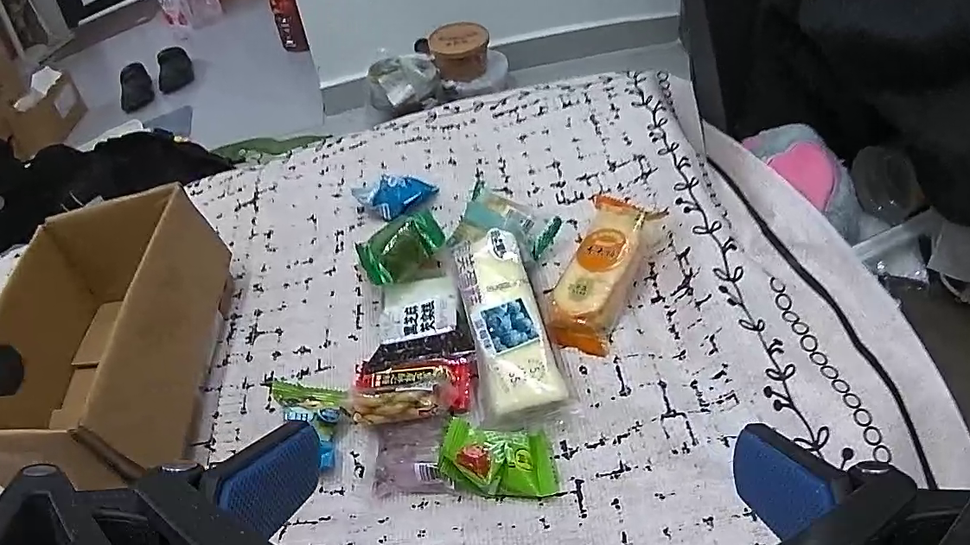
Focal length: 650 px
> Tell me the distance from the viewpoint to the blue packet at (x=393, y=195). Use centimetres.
Its depth is about 48.1 cm.
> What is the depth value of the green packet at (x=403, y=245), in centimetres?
Roughly 41.0 cm.
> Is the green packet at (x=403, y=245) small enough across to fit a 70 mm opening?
Yep.
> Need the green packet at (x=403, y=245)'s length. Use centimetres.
Around 5.5 cm, longest side.
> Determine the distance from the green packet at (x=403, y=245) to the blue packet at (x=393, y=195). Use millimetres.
Somewhere around 85 mm.
